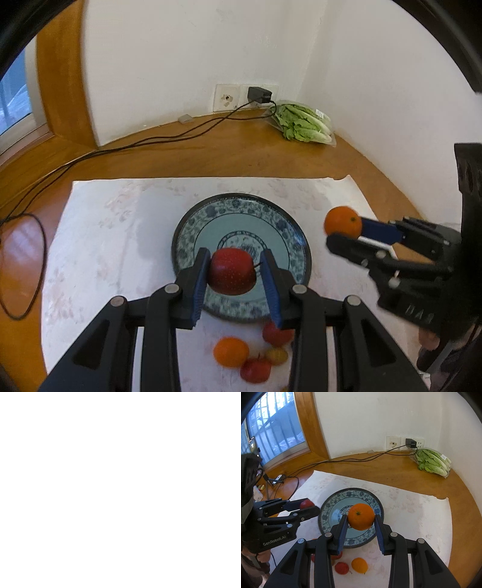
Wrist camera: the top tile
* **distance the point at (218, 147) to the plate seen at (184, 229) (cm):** 22.9
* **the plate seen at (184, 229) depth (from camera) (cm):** 22.1
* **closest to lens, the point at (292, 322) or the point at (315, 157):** point at (292, 322)
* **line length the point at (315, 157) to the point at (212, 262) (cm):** 43.6
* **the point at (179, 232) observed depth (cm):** 21.4
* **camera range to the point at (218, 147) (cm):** 38.6
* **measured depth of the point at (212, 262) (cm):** 10.9
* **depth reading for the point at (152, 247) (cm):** 21.4
